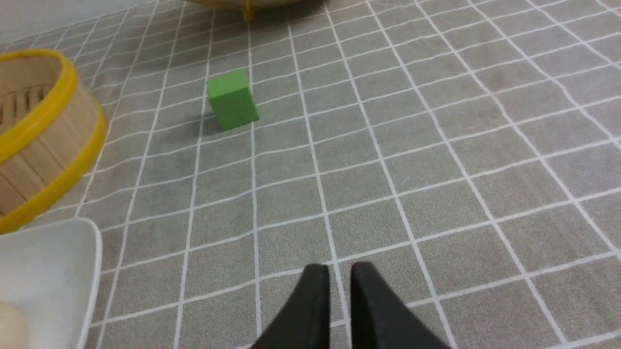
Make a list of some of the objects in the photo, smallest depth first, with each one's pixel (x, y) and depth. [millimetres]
- beige round object: [13, 324], 251 mm
- white plastic tray: [51, 272], 303 mm
- yellow rimmed basket: [52, 129], 367 mm
- green cube: [230, 100], 384 mm

